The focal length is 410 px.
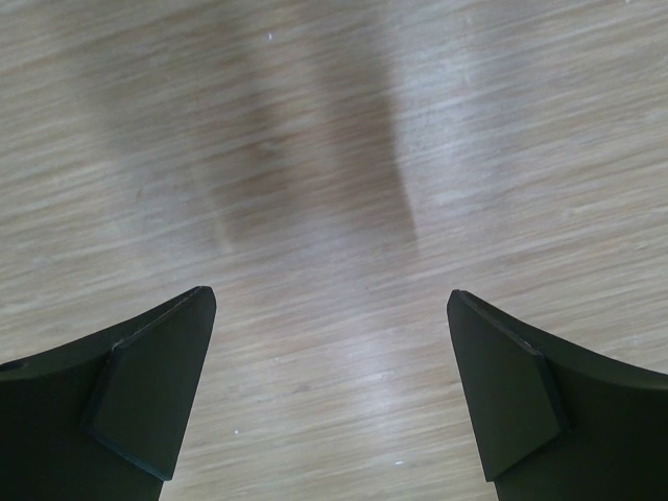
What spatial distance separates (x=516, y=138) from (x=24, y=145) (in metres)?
0.176

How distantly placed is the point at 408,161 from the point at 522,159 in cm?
4.5

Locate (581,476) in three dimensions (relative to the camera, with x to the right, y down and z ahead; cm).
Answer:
(4.4, 4.0, 7.2)

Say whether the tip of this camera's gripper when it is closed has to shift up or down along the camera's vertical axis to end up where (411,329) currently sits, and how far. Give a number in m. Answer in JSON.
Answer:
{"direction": "down", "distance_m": 0.020}

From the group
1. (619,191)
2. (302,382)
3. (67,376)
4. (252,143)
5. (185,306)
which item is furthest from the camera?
(302,382)

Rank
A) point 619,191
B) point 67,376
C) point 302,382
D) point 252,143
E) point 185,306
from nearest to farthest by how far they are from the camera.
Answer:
point 67,376 < point 185,306 < point 252,143 < point 619,191 < point 302,382

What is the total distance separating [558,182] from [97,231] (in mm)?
184

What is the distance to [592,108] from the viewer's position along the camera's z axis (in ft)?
0.488

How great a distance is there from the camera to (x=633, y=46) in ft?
0.457

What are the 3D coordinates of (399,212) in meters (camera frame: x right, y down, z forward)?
(0.026, -0.015, 0.164)

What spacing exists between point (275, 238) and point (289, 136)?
4.2cm

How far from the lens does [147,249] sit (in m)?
0.164

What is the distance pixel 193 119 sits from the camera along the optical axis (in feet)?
0.461

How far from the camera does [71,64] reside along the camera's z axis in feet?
0.423

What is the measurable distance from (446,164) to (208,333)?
108 millimetres

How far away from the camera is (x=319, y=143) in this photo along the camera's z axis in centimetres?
14.8

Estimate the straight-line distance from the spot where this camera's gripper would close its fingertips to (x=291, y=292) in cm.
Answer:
3.5

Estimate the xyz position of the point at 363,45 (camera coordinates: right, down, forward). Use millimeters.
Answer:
(9, -67, 133)

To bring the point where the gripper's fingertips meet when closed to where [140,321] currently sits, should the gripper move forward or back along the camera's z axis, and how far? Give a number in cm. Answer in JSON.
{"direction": "back", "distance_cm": 4.3}

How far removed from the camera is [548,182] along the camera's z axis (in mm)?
162

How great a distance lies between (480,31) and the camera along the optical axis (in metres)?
0.133

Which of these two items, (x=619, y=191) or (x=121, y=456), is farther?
(x=619, y=191)

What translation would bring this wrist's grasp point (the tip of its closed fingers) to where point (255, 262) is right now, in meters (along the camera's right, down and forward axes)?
(-0.031, -0.013, 0.022)

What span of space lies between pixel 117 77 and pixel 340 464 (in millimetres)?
233

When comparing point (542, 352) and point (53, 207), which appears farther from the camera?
point (53, 207)

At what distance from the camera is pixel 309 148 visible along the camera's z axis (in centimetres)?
14.9

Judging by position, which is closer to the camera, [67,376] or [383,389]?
[67,376]
